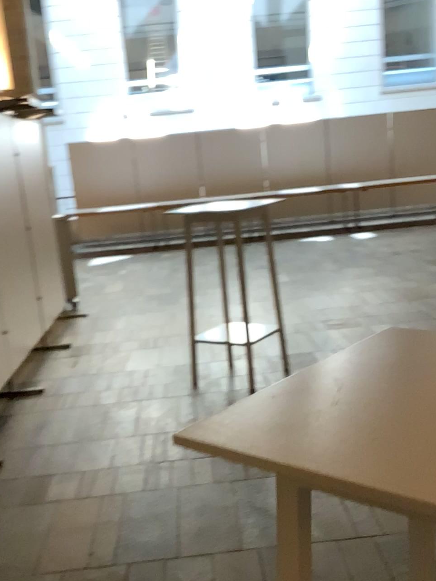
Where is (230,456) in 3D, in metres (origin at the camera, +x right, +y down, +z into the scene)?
(0.02, 0.21, 0.91)

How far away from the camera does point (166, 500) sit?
10.7ft

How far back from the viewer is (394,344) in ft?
4.12

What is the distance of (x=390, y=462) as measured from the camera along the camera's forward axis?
80 cm

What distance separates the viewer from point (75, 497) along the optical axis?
3390mm

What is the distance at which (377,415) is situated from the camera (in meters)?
0.94

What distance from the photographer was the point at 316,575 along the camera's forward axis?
8.43 ft

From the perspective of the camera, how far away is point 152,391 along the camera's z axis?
15.5ft

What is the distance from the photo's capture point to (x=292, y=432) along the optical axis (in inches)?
36.3

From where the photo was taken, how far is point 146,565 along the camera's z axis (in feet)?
9.07
